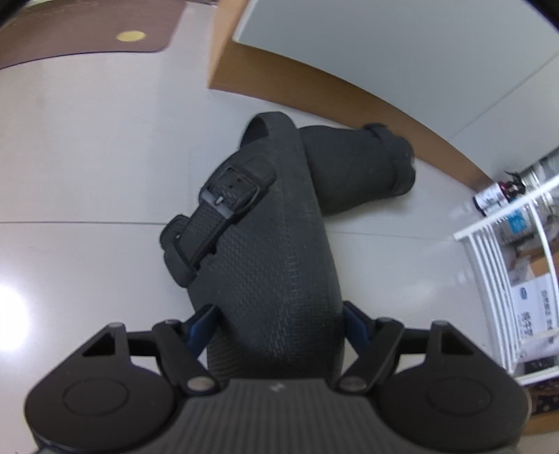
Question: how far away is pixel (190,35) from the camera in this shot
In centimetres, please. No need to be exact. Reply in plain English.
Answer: Maybe 37 centimetres.

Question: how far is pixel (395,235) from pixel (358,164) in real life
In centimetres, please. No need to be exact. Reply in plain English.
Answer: ~17 centimetres

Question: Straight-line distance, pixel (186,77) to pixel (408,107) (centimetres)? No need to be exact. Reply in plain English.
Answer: About 38 centimetres.

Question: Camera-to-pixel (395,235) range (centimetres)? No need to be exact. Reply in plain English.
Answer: The camera is 39 centimetres from pixel (395,235).

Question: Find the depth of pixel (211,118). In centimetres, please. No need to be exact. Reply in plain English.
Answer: Depth: 31 centimetres.

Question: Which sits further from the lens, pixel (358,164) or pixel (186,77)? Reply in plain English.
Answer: Pixel (186,77).

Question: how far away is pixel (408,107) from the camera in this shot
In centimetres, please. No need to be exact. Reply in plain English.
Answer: Pixel (408,107) sits about 38 centimetres away.

